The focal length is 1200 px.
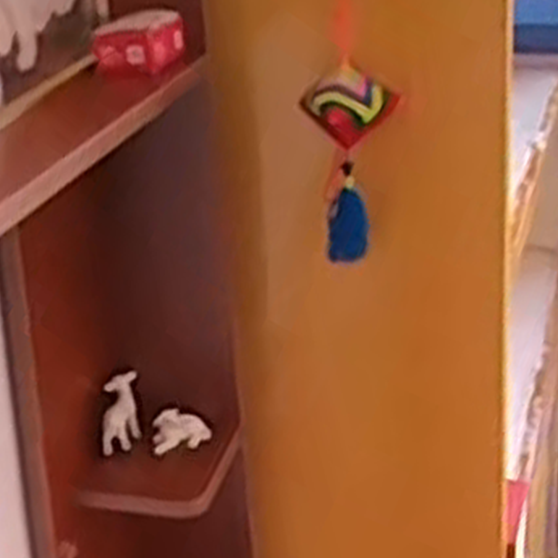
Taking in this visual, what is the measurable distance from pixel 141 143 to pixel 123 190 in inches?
1.64

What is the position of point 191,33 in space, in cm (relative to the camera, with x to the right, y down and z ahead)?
(-5.6, -15.7, 77.2)

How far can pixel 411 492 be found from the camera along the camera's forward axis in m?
0.932

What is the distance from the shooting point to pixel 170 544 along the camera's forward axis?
961mm

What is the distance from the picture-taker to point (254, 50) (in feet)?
2.543

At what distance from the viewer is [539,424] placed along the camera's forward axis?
1.275m

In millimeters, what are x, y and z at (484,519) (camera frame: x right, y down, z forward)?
(160, 188, 925)

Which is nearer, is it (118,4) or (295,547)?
(118,4)

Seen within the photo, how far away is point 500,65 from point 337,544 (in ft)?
1.349

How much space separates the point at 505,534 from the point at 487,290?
0.218m

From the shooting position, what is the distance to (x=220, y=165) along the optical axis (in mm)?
831

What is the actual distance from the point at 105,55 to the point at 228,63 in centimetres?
9.7

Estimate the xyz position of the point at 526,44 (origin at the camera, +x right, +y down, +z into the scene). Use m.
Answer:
(0.268, -0.253, 1.302)

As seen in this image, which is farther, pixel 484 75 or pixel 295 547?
pixel 295 547

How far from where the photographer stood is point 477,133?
75.6cm

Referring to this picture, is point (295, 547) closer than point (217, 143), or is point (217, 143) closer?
point (217, 143)

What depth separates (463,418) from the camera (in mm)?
895

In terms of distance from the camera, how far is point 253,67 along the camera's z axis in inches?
30.98

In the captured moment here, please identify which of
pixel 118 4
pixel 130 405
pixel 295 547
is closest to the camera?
pixel 118 4

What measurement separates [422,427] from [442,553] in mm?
115

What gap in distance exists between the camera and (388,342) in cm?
87.6

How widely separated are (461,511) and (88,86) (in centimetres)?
44.2

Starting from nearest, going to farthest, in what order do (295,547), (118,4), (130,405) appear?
1. (118,4)
2. (130,405)
3. (295,547)
